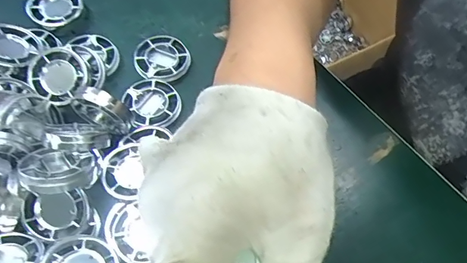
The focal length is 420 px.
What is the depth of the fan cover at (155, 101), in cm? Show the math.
Edges: (121, 101), (181, 101)
Real size ≈ 4.2 cm
Size in pixels = 181 − 121 = 60 px
Distance = focal length × real size / size in pixels = 420 × 4.2 / 60 = 29.4 cm
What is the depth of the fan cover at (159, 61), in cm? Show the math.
Edges: (133, 58), (191, 58)
Real size ≈ 4.3 cm
Size in pixels = 191 − 133 = 58 px
Distance = focal length × real size / size in pixels = 420 × 4.3 / 58 = 31.1 cm
